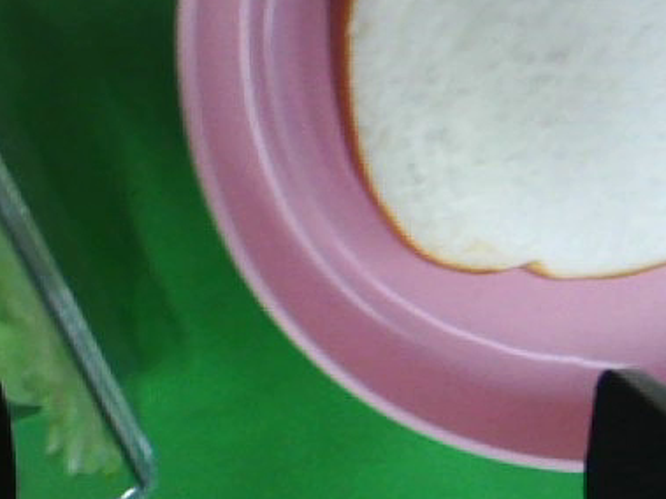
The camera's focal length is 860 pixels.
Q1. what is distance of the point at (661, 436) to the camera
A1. ~10.3cm.

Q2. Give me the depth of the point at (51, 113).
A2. ~20.4cm.

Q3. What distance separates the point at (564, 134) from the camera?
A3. ~19.3cm.

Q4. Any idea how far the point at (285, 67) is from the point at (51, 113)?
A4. ~5.8cm.

